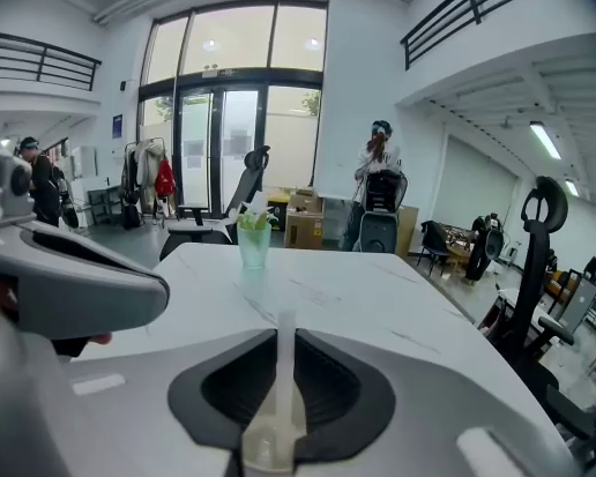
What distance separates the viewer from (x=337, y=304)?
305 millimetres

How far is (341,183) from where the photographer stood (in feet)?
8.69

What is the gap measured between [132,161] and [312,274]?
11.989 feet

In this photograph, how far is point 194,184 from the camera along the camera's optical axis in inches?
111.73

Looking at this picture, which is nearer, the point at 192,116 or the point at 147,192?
the point at 192,116

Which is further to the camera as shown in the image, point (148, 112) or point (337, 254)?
point (148, 112)

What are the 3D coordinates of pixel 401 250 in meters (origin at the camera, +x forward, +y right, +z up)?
(2.810, 1.799, -0.190)

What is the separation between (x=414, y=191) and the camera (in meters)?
2.58

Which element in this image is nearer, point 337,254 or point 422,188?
point 337,254

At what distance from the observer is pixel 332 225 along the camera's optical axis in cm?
256.6

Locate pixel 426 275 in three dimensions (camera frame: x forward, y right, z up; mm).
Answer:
(2372, 2018, -559)

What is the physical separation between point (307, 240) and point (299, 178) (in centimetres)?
125.3

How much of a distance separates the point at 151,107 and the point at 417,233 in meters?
5.46

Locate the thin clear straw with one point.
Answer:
[284, 332]

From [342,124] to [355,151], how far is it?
46.1 cm

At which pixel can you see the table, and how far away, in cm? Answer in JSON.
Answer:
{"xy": [377, 299], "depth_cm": 32.6}

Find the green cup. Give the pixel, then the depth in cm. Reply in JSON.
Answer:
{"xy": [252, 246], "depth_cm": 36.7}

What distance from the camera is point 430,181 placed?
2.52 m

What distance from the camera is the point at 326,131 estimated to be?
2403 millimetres

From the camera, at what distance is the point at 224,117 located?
246.7 cm
